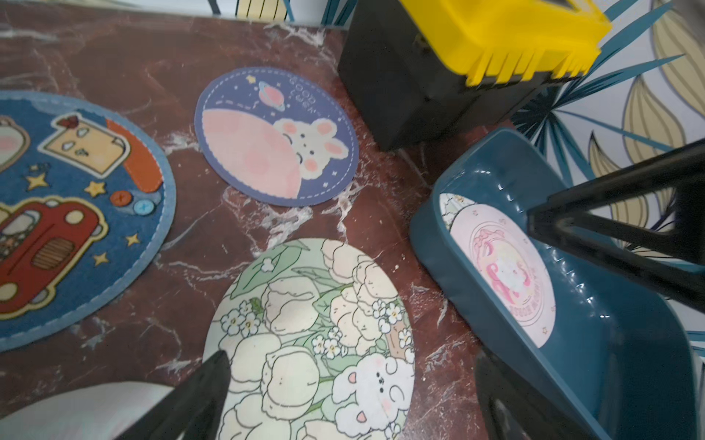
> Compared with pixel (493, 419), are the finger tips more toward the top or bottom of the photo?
top
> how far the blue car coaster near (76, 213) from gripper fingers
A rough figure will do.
9in
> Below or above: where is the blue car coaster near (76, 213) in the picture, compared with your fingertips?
above
